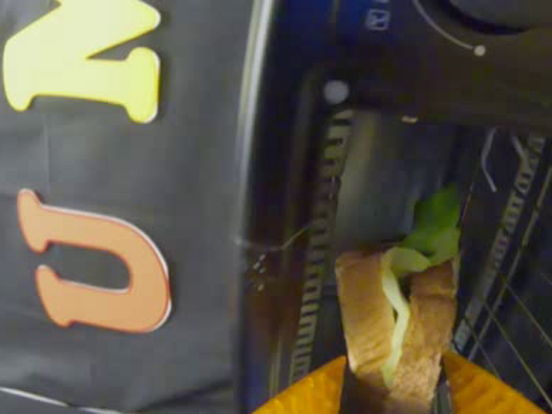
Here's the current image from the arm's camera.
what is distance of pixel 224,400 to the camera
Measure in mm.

895mm, roughly.

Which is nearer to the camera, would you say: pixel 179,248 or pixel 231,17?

Pixel 231,17 is closer to the camera.

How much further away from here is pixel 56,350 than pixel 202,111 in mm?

247mm more distance.

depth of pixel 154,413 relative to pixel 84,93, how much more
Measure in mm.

288mm behind.

